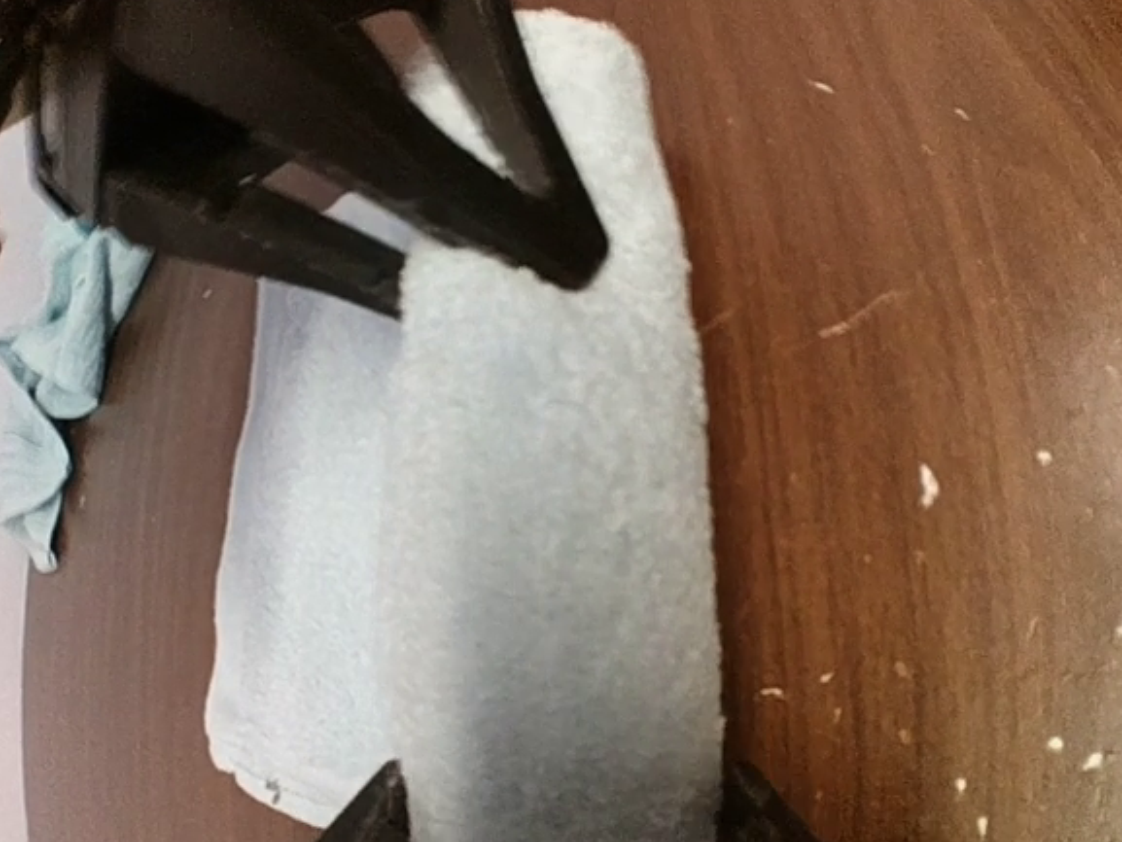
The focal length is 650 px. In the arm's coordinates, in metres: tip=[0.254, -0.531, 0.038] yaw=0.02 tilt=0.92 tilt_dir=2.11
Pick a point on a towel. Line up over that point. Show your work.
Towel: pixel (463, 588)
Where the gripper would land: (568, 796)
Offset right in the image ~ 0.001 m
Offset up in the image ~ 0.030 m
Image right, in the arm's axes = (cos(yaw), sin(yaw)) = (cos(0.02), sin(0.02)) = (1.000, 0.020)
Image up, in the arm's axes = (-sin(yaw), cos(yaw)) = (-0.020, 1.000)
Move = offset right * image right + offset up * image up = 0.001 * (1.000, 0.020) + 0.030 * (-0.020, 1.000) = (0.000, 0.030) m
New position = tip + move = (0.254, -0.531) + (0.000, 0.030) = (0.254, -0.501) m
Distance to move = sqrt(0.000**2 + 0.030**2) = 0.030 m
Lined up to begin with (within 0.02 m)? 0.030 >= 0.02, so no
